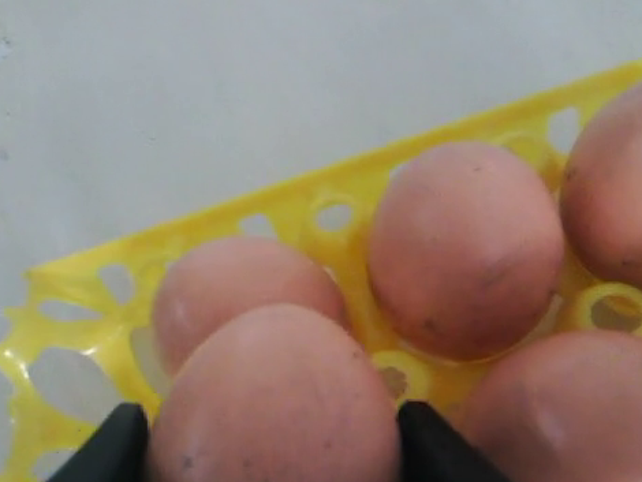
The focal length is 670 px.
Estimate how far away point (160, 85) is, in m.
0.287
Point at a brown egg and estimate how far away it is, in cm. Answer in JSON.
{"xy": [275, 460], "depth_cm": 9.1}
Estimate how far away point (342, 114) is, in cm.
25.2
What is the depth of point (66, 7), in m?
0.336
